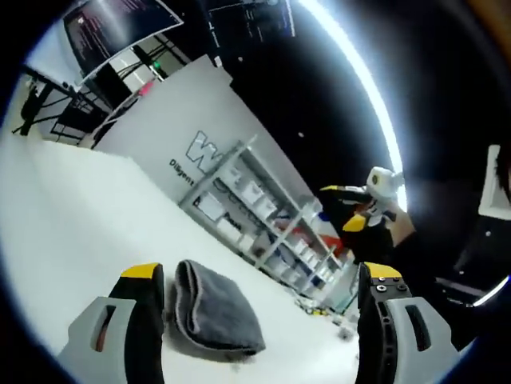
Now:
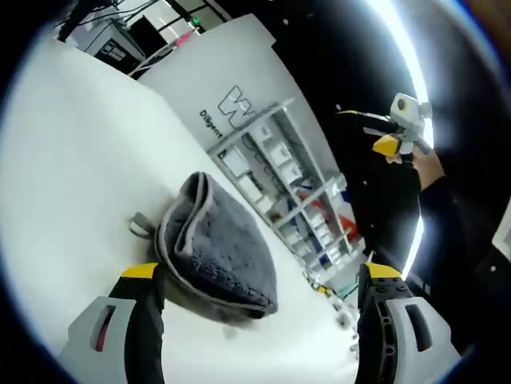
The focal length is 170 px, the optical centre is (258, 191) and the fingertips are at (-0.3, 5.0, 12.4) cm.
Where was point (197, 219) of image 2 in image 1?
[196, 307]
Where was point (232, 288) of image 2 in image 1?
[229, 342]
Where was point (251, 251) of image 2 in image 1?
[236, 314]
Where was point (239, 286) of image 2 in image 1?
[233, 339]
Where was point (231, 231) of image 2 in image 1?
[220, 306]
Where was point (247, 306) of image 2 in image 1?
[243, 349]
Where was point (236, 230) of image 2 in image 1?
[223, 303]
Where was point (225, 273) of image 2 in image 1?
[222, 334]
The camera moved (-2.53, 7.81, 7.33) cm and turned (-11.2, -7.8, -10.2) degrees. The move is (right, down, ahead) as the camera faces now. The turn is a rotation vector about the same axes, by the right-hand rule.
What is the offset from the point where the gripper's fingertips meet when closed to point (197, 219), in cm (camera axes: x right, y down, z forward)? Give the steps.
Match in image 1: (196, 307)
Lens distortion: too large to triangulate
Depth ≈ 14.9 cm
Right of the camera ≈ -5.6 cm
Down from the camera ≈ 2.6 cm
Offset = (right, down, depth) - fingertips = (-5.6, 2.6, 14.9) - (-0.3, 5.0, 12.4) = (-5.3, -2.4, 2.5) cm
If I closed now, would that point be between the fingertips? no
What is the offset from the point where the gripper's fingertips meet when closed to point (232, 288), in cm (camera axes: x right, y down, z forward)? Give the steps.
Match in image 1: (229, 342)
Lens distortion: too large to triangulate
Depth ≈ 13.0 cm
Right of the camera ≈ -2.2 cm
Down from the camera ≈ 8.4 cm
Offset = (right, down, depth) - fingertips = (-2.2, 8.4, 13.0) - (-0.3, 5.0, 12.4) = (-1.9, 3.4, 0.6) cm
If I closed now, would that point be between the fingertips? no
